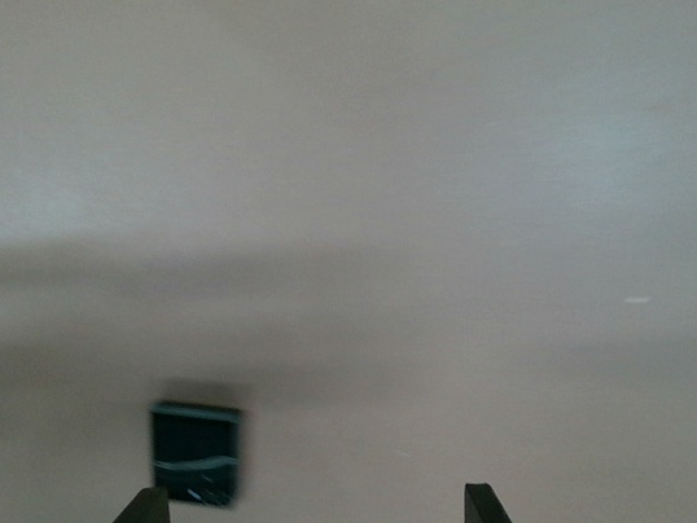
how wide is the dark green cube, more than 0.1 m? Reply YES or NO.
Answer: NO
